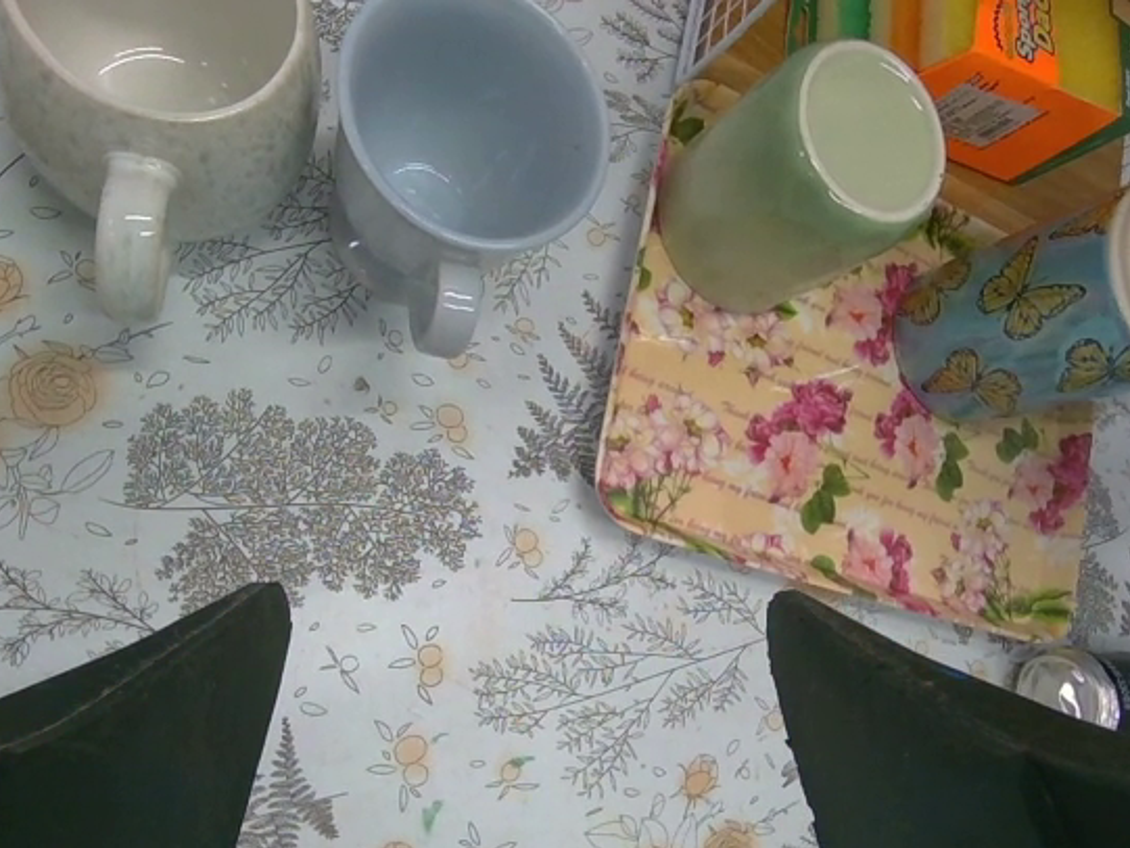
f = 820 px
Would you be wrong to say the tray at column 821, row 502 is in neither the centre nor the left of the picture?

No.

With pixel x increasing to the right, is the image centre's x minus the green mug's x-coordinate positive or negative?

Negative.

